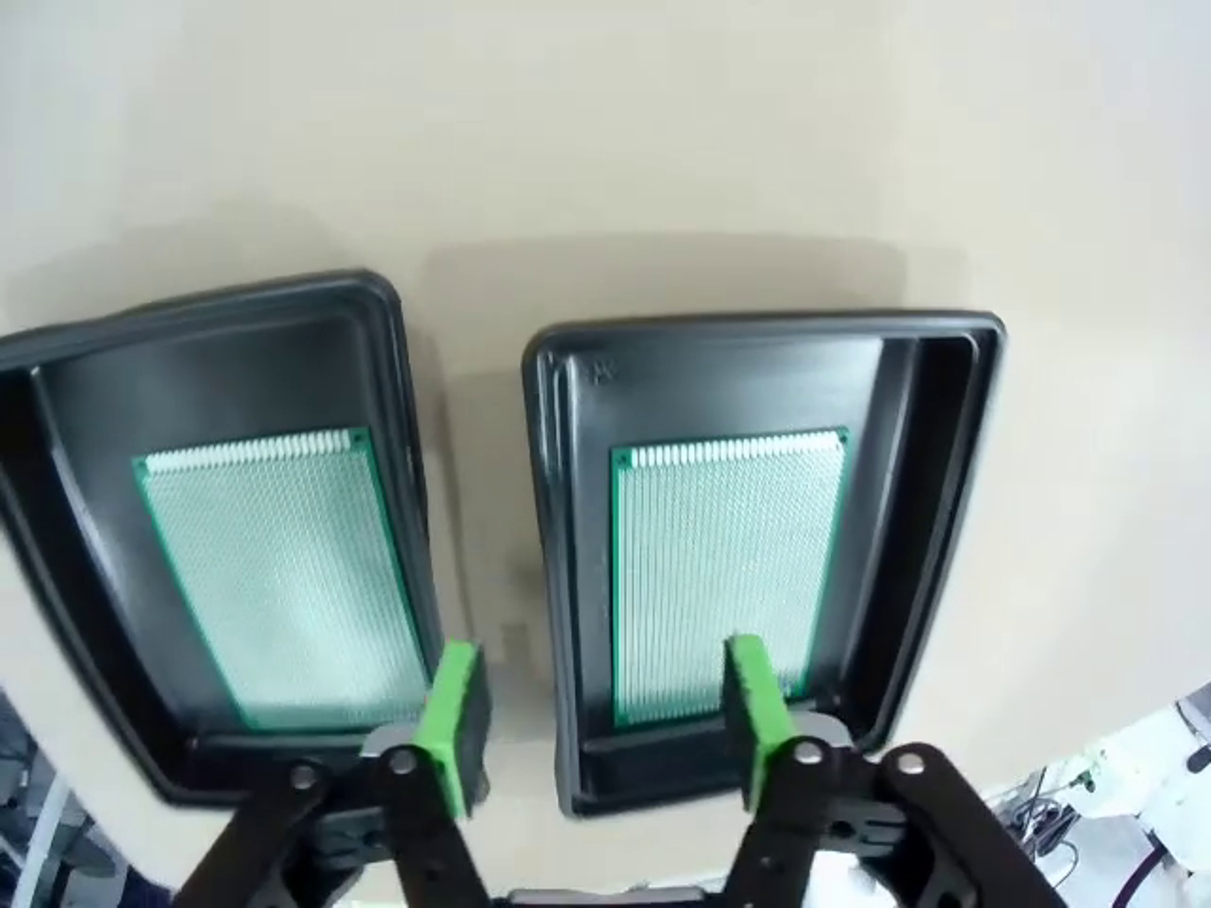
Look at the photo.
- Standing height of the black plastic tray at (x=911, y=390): 34 millimeters
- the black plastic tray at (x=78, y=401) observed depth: 161 millimeters
